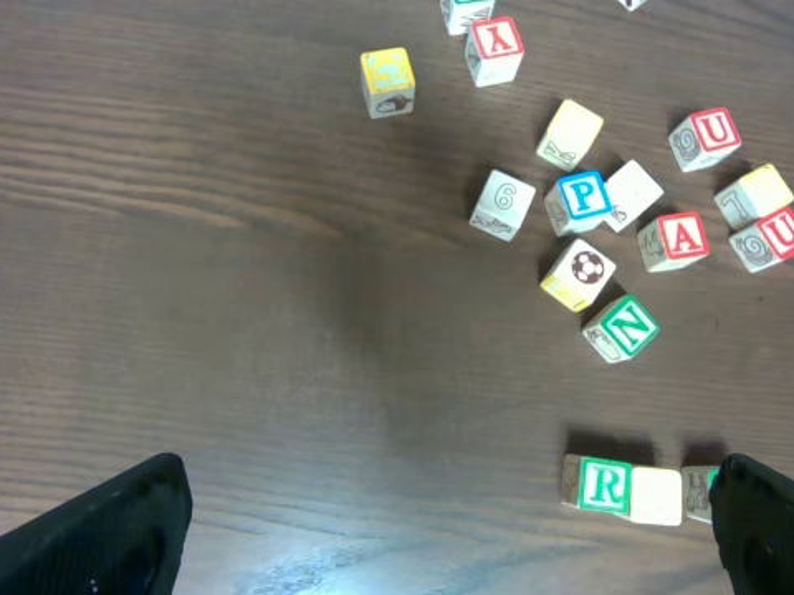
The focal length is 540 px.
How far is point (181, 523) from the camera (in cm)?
9.4
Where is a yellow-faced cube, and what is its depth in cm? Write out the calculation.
Location: (387, 80)
Edges: (362, 87), (414, 78)
Apparent size = sqrt((414 - 362)^2 + (87 - 78)^2) = 53 px
Actual size: about 3.4 cm
Distance from the camera = focal length * actual size / apparent size = 540 * 3.4 / 53 = 34.6 cm
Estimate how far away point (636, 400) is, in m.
0.34
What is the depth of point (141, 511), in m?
0.08
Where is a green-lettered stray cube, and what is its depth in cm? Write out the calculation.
Location: (624, 328)
Edges: (599, 351), (645, 309)
Apparent size = sqrt((645 - 599)^2 + (351 - 309)^2) = 62 px
Actual size: about 3.8 cm
Distance from the camera = focal length * actual size / apparent size = 540 * 3.8 / 62 = 33.1 cm
